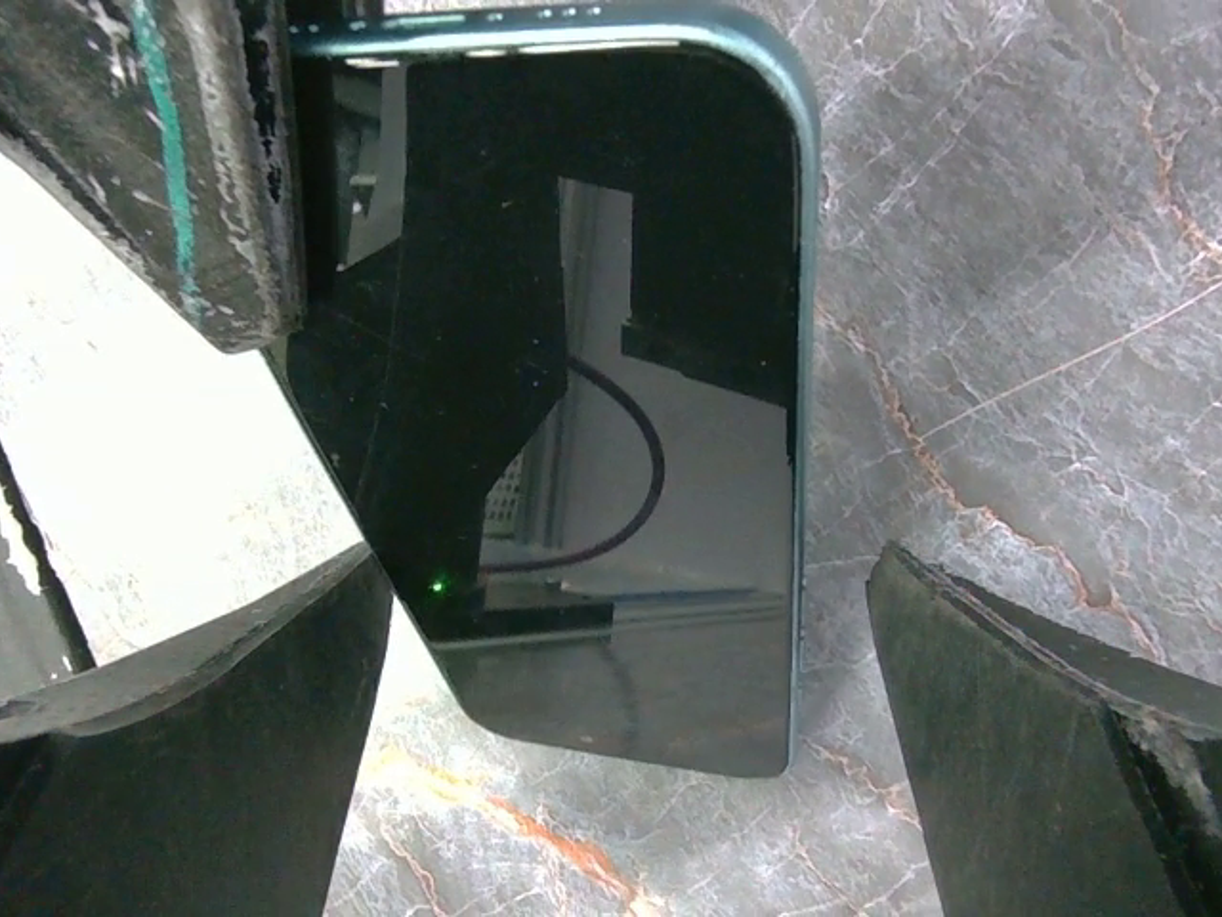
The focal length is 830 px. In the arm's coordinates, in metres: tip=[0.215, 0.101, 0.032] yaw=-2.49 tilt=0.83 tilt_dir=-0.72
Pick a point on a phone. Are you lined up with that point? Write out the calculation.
Phone: at (548, 358)
Going straight down, the gripper lands at: (628, 554)
Error right in the image: about 0.003 m
Error up in the image: about 0.033 m
Image right, in the arm's axes = (cos(yaw), sin(yaw)) = (cos(-2.49), sin(-2.49)) = (-0.795, -0.606)
Image up, in the arm's axes = (-sin(yaw), cos(yaw)) = (0.606, -0.795)
Move = error right * image right + error up * image up = 0.003 * (-0.795, -0.606) + 0.033 * (0.606, -0.795) = (0.018, -0.028) m
New position = tip + move = (0.215, 0.101) + (0.018, -0.028) = (0.233, 0.073) m
Distance to move = sqrt(0.018^2 + (-0.028)^2) = 0.033 m
Lined up (within 0.02 m)? 0.033 >= 0.02, so no
